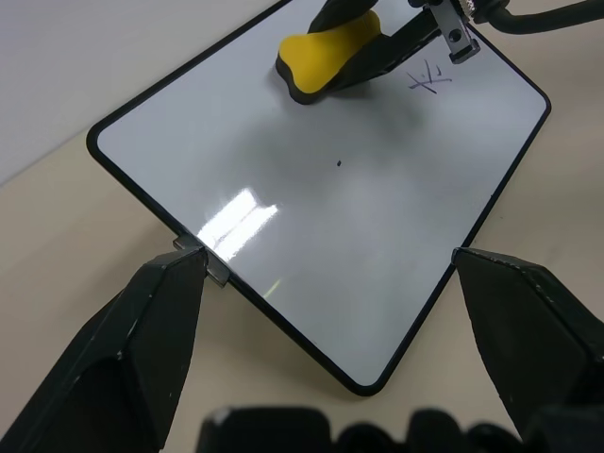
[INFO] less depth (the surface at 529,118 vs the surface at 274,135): The surface at 274,135.
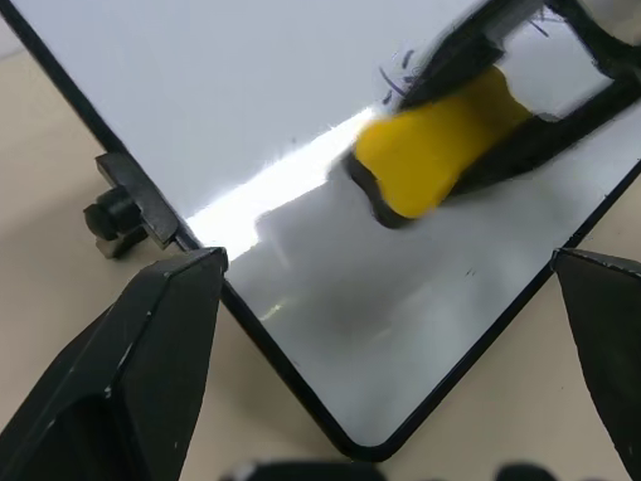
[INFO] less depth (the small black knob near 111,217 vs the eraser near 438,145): The small black knob.
